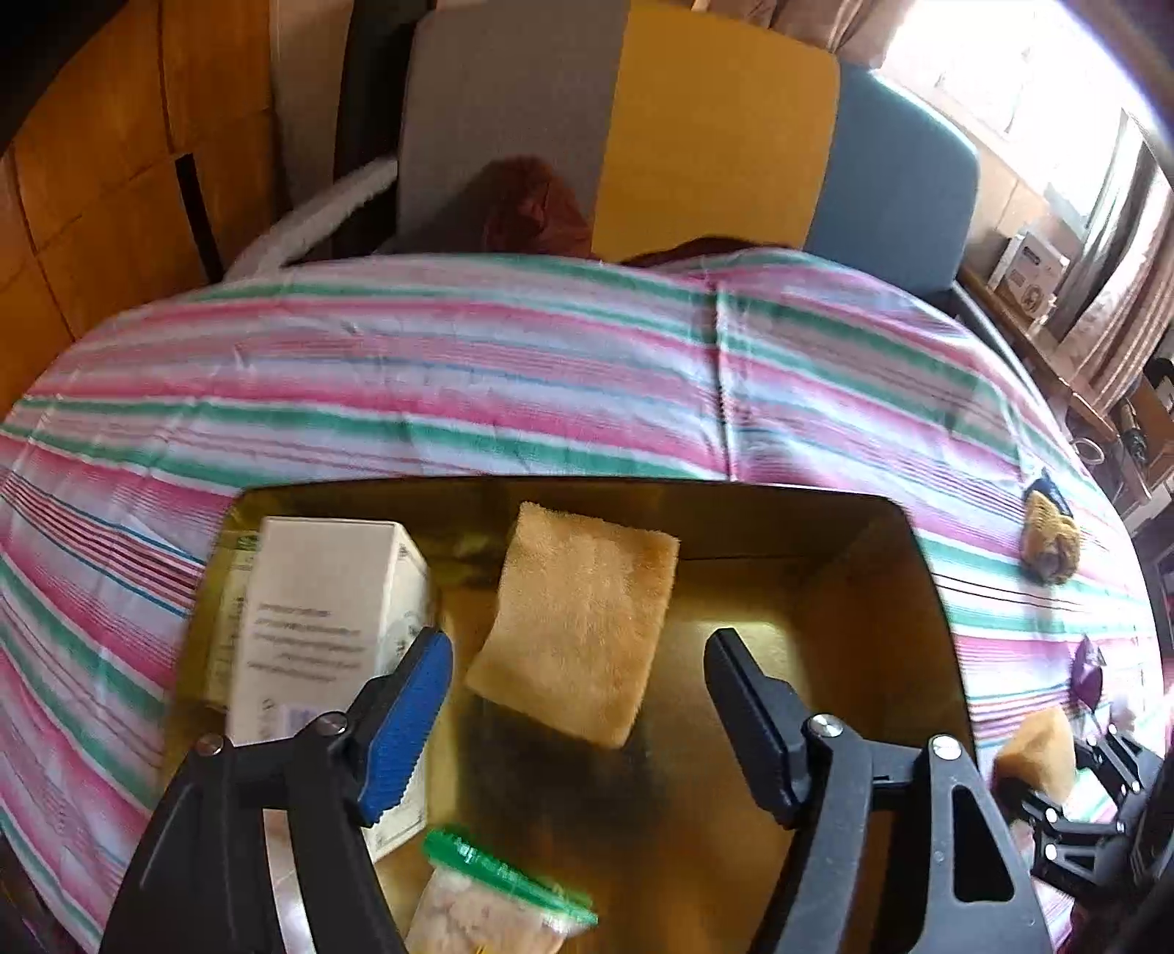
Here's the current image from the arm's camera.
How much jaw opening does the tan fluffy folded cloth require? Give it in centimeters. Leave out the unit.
5.2

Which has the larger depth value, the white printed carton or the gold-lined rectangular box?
gold-lined rectangular box

